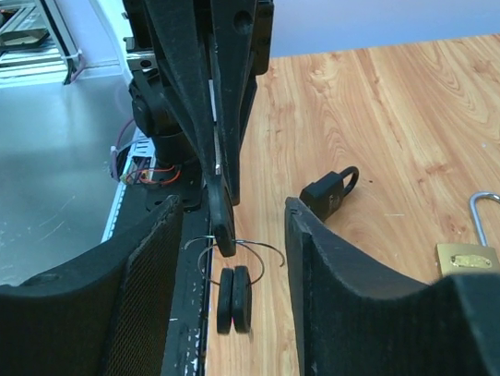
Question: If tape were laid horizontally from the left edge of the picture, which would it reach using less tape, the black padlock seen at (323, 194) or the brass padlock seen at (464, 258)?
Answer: The black padlock.

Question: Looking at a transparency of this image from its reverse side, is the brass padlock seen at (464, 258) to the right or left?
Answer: Left.

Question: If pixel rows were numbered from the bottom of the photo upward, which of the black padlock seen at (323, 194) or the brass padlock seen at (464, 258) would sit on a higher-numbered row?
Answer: The black padlock.

